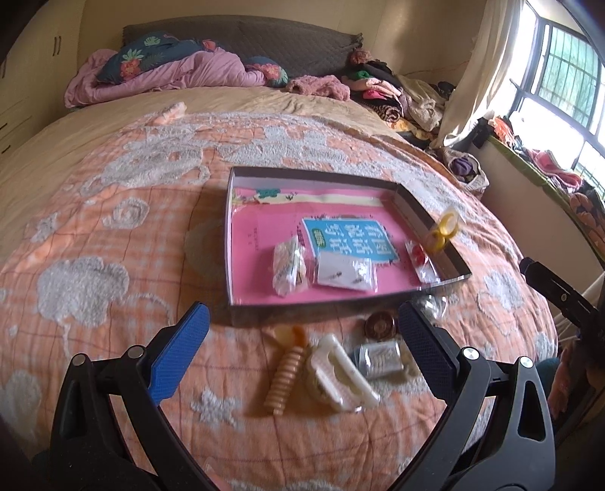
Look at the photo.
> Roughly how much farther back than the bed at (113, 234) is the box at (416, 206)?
about 140mm
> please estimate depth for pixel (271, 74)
about 1187mm
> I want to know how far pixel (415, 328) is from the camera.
about 88mm
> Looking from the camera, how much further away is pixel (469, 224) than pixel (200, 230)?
about 180mm
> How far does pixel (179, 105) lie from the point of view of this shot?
about 560mm
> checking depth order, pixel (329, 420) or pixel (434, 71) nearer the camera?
pixel (329, 420)
